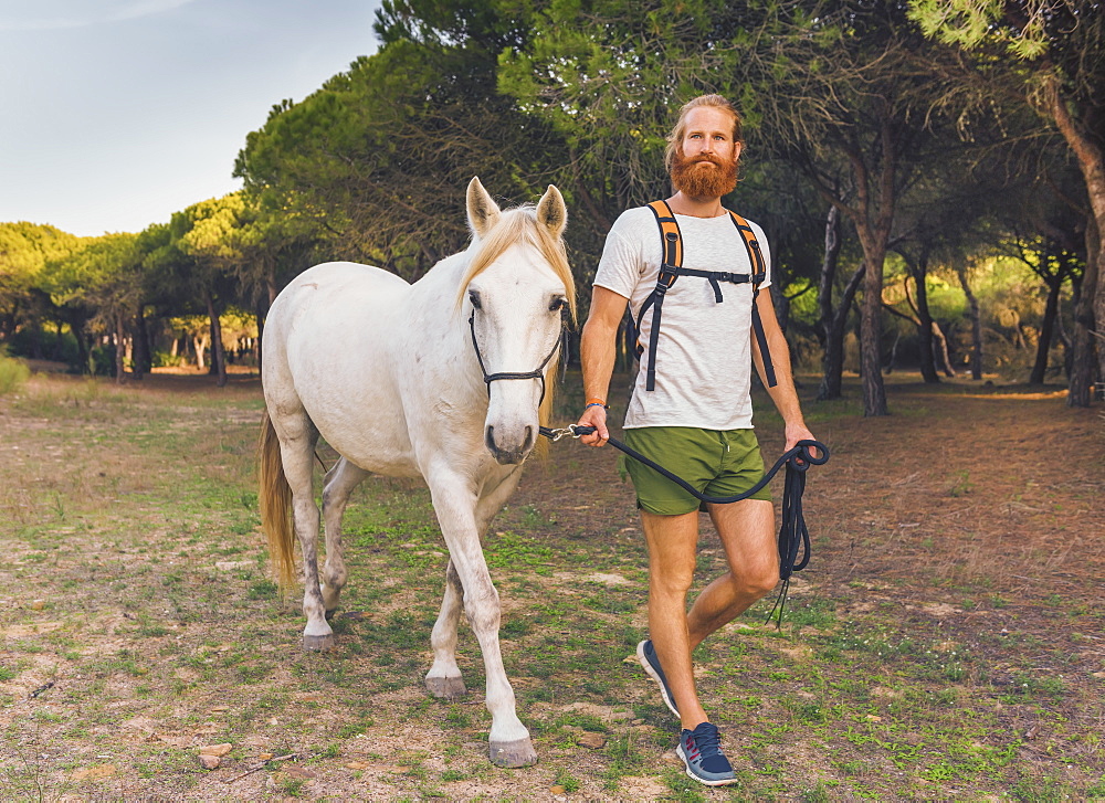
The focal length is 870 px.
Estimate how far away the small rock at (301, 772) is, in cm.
299.6
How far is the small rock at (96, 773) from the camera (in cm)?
295.1
